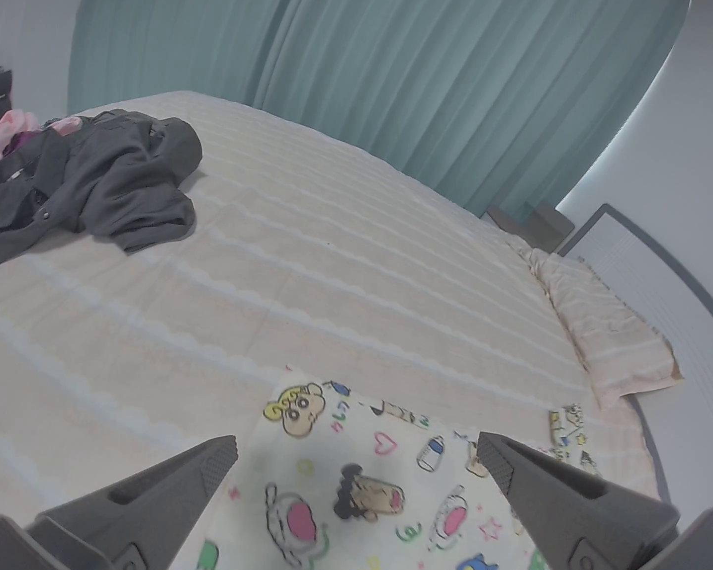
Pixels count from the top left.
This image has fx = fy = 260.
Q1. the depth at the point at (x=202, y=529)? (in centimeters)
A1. 10.3 centimeters from the camera.

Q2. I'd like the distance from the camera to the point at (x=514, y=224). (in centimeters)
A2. Roughly 140.1 centimeters from the viewpoint.

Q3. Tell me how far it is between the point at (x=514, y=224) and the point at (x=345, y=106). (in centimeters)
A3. Around 114.4 centimeters, point to point.

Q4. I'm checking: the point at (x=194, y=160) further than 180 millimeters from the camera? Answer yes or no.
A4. Yes.

